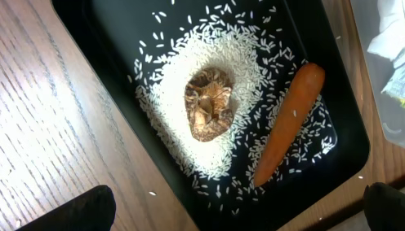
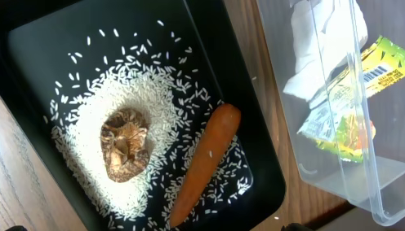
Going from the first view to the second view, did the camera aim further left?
No
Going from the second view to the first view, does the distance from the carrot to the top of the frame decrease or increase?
Decrease
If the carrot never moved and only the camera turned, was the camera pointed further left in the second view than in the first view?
No
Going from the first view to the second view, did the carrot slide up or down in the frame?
Down
